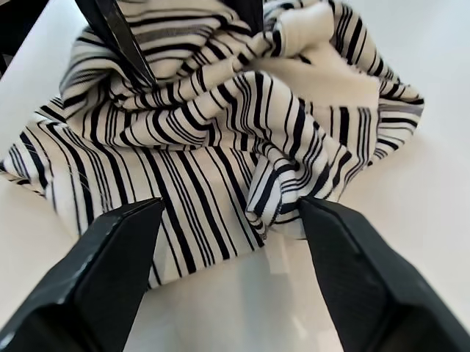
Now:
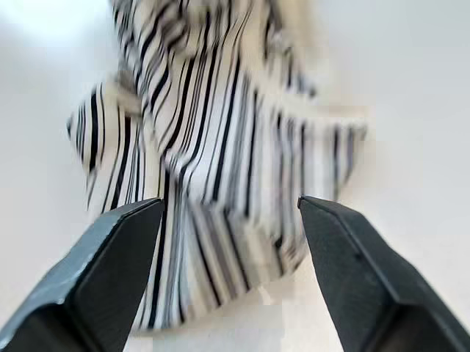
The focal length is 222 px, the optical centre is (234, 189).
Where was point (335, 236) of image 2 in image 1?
on the gripper
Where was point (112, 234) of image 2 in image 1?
on the gripper
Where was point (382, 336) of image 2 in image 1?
on the gripper
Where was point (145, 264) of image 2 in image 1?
on the gripper
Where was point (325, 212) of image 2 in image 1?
on the gripper
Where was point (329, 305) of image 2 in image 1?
on the gripper
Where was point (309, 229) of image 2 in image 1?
on the gripper
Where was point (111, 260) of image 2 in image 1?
on the gripper
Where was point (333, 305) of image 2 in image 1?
on the gripper
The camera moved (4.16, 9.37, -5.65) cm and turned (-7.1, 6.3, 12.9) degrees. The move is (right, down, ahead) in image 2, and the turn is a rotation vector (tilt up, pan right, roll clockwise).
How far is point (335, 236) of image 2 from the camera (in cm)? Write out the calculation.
In image 1: it moves with the camera, so can't triangulate
Depth by eye ≈ 6.9 cm
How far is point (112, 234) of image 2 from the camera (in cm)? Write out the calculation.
In image 1: it moves with the camera, so can't triangulate
Depth by eye ≈ 6.4 cm
